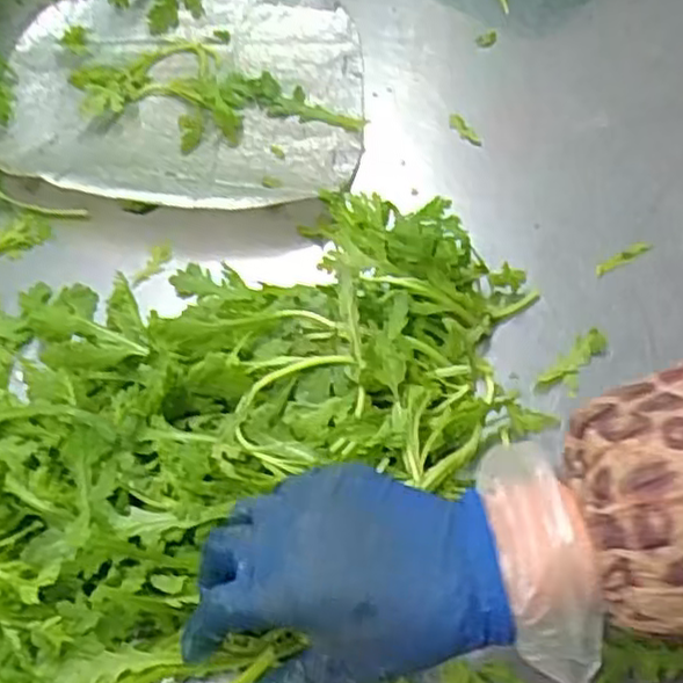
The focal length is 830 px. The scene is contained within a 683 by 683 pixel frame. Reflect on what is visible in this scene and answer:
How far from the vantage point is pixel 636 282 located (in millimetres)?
524

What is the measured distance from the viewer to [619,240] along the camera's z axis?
0.536 metres

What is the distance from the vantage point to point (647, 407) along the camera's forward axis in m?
0.318

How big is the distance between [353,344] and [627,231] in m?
0.226

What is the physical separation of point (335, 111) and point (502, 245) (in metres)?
0.159

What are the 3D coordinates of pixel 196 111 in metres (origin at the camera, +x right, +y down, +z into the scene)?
(-0.101, -0.160, 0.578)

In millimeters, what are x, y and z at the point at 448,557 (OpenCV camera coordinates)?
(40, 80, 306)

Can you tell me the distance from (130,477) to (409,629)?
0.153 m

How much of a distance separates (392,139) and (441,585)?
362 millimetres

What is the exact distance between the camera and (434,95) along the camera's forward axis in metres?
0.611

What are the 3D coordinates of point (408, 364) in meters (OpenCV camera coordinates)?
(0.035, 0.012, 0.433)

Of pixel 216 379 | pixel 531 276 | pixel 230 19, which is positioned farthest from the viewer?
pixel 230 19

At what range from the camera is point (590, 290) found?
0.516 meters

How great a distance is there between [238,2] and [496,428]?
390 mm

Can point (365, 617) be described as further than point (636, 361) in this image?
No

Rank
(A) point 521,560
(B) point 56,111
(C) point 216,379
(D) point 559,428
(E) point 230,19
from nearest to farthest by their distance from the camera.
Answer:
(A) point 521,560, (C) point 216,379, (D) point 559,428, (B) point 56,111, (E) point 230,19

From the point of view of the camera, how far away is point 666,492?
292 mm

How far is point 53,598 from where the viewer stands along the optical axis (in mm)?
366

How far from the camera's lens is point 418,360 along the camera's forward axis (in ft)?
1.474

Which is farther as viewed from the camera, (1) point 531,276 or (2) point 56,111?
(2) point 56,111

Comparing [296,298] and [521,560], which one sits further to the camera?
[296,298]

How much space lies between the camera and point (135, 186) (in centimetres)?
51.8

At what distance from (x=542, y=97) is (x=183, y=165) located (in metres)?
0.269
